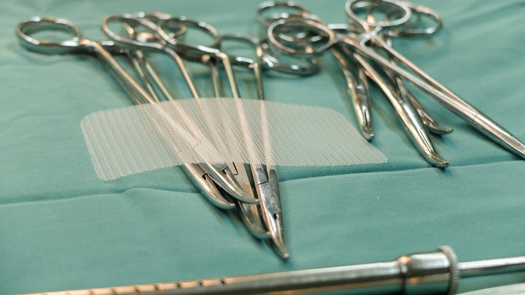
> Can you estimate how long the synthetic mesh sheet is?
15.2 cm
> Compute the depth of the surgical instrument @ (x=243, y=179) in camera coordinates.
30.3 cm
